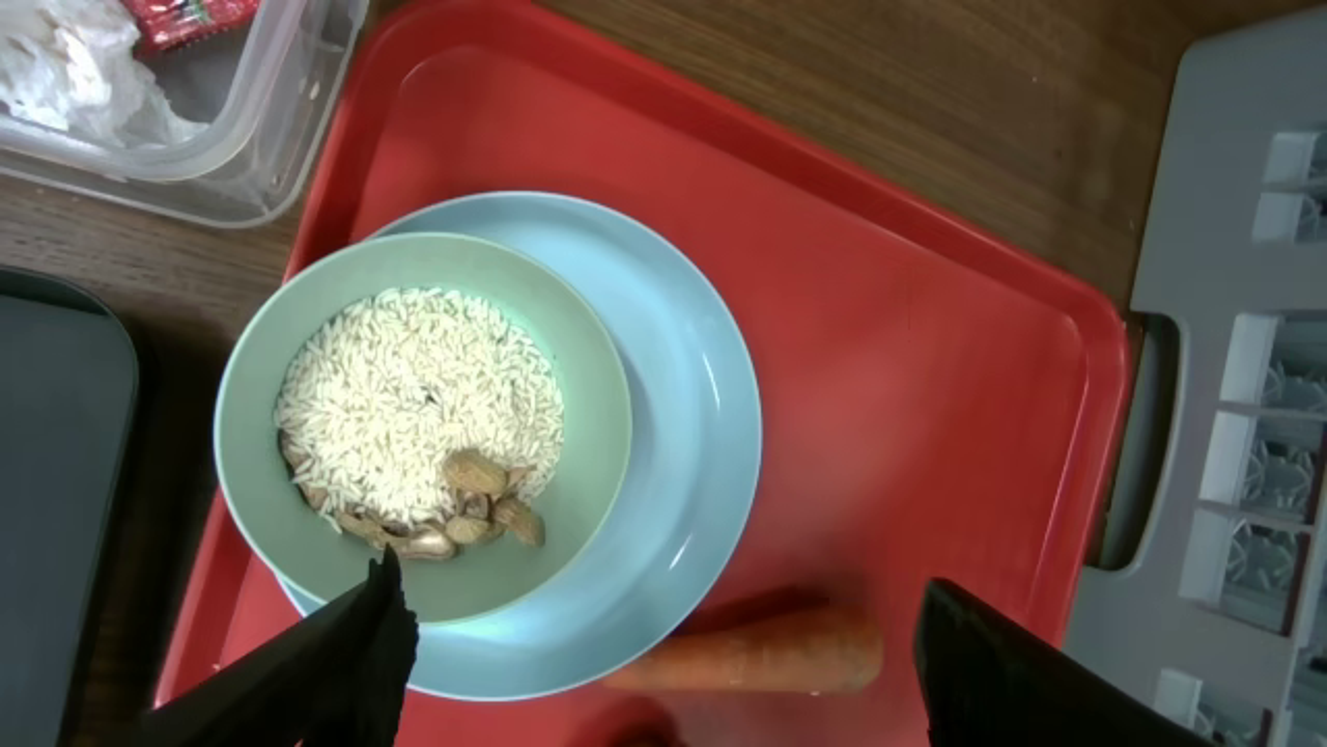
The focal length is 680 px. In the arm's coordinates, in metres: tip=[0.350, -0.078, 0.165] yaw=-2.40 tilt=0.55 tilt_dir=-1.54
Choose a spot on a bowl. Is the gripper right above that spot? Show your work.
Bowl: pixel (471, 584)
Going straight down, the gripper lands at: (501, 448)
Offset right in the image ≈ -0.012 m
Offset up in the image ≈ -0.042 m
Image right, in the arm's axes = (cos(yaw), sin(yaw)) = (cos(-2.40), sin(-2.40)) = (-0.737, -0.675)
Image up, in the arm's axes = (-sin(yaw), cos(yaw)) = (0.675, -0.737)
Move = offset right · image right + offset up · image up = -0.012 · (-0.737, -0.675) + (-0.042) · (0.675, -0.737) = (-0.020, 0.039) m
Goal = tip + move = (0.350, -0.078) + (-0.020, 0.039) = (0.330, -0.039) m
Distance to move = √((-0.020)² + 0.039²) = 0.044 m
Lined up (within 0.02 m)? 0.044 ≥ 0.02, so no
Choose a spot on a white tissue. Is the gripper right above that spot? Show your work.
White tissue: pixel (79, 90)
Going straight down, the gripper lands at: (501, 448)
Offset right in the image ≈ -0.116 m
Offset up in the image ≈ 0.106 m
Image right, in the arm's axes = (cos(yaw), sin(yaw)) = (cos(-2.40), sin(-2.40)) = (-0.737, -0.675)
Image up, in the arm's axes = (-sin(yaw), cos(yaw)) = (0.675, -0.737)
Move = offset right · image right + offset up · image up = -0.116 · (-0.737, -0.675) + 0.106 · (0.675, -0.737) = (0.157, 0.000) m
Goal = tip + move = (0.350, -0.078) + (0.157, 0.000) = (0.507, -0.078) m
Distance to move = √(0.157² + 0.000²) = 0.157 m
Lined up (within 0.02 m)? 0.157 ≥ 0.02, so no
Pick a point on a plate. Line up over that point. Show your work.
Plate: pixel (519, 654)
Going straight down, the gripper lands at: (501, 448)
Offset right in the image ≈ 0.009 m
Offset up in the image ≈ -0.082 m
Image right, in the arm's axes = (cos(yaw), sin(yaw)) = (cos(-2.40), sin(-2.40)) = (-0.737, -0.675)
Image up, in the arm's axes = (-sin(yaw), cos(yaw)) = (0.675, -0.737)
Move = offset right · image right + offset up · image up = 0.009 · (-0.737, -0.675) + (-0.082) · (0.675, -0.737) = (-0.062, 0.054) m
Goal = tip + move = (0.350, -0.078) + (-0.062, 0.054) = (0.288, -0.024) m
Distance to move = √((-0.062)² + 0.054²) = 0.082 m
Lined up before moving (within 0.02 m)? 0.082 ≥ 0.02, so no
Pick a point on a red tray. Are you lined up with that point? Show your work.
Red tray: pixel (938, 349)
Going straight down, the gripper lands at: (501, 448)
Offset right in the image ≈ 0.216 m
Offset up in the image ≈ 0.036 m
Image right, in the arm's axes = (cos(yaw), sin(yaw)) = (cos(-2.40), sin(-2.40)) = (-0.737, -0.675)
Image up, in the arm's axes = (-sin(yaw), cos(yaw)) = (0.675, -0.737)
Move = offset right · image right + offset up · image up = 0.216 · (-0.737, -0.675) + 0.036 · (0.675, -0.737) = (-0.135, -0.172) m
Goal = tip + move = (0.350, -0.078) + (-0.135, -0.172) = (0.215, -0.250) m
Distance to move = √((-0.135)² + (-0.172)²) = 0.219 m
Lined up (within 0.02 m)? 0.219 ≥ 0.02, so no
